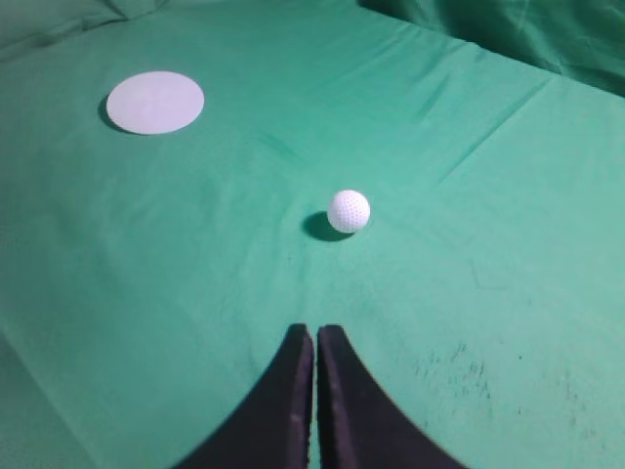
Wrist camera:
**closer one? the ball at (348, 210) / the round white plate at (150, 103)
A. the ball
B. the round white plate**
A

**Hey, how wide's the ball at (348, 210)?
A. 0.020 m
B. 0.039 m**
B

